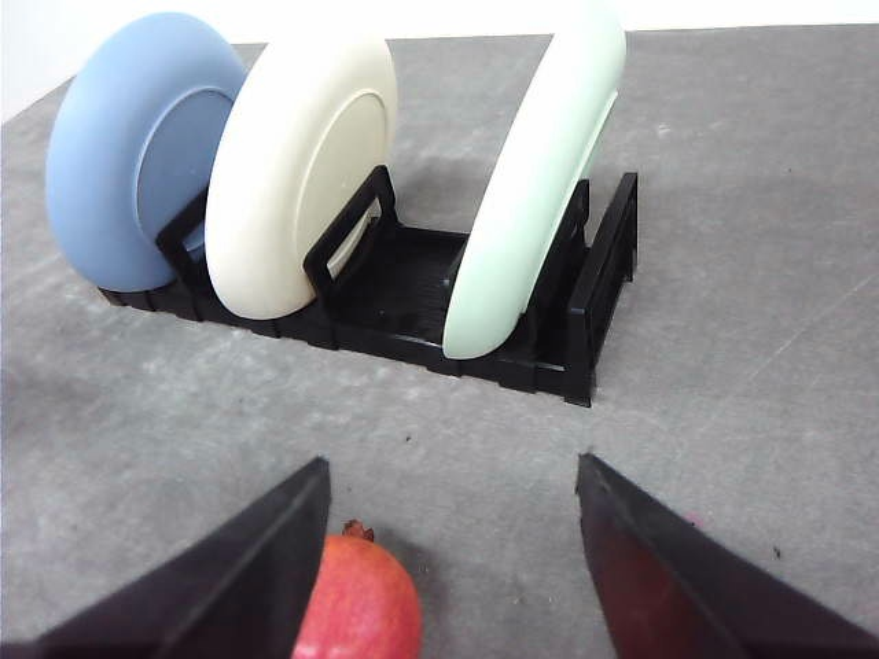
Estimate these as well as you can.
The pomegranate is the target; the vertical direction the blue plate seen at 144,110 needs to travel in the image is down.
the way the blue plate seen at 144,110 has to move sideways to be horizontally centred in the shot: right.
Given the location of the pomegranate seen at 361,614, the move that brings the white plate seen at 309,126 there in camera terms is 4 cm to the right, 21 cm down and 8 cm back.
toward the pomegranate, the camera-relative depth direction for the blue plate seen at 144,110: closer
